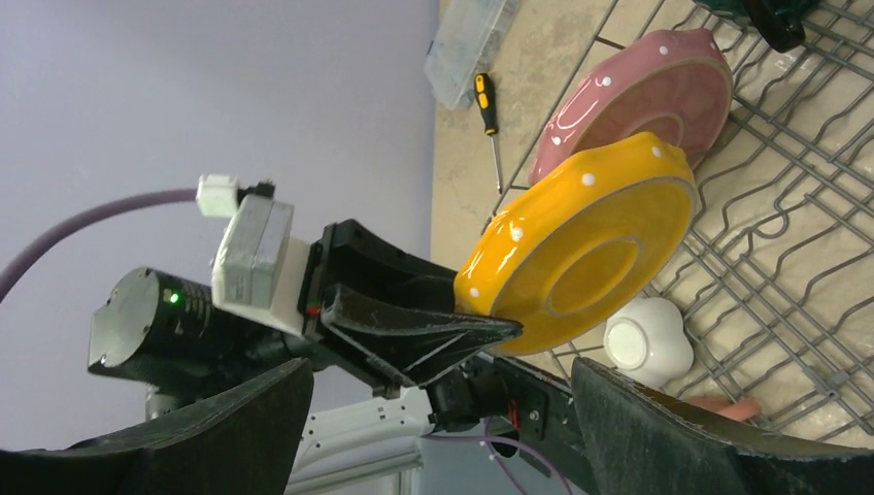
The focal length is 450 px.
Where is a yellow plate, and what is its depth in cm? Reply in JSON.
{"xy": [580, 241], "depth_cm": 26.8}
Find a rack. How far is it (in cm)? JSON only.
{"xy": [766, 277], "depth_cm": 38.9}
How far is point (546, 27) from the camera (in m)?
0.62
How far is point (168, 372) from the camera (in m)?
0.26
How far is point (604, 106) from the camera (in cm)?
32.5
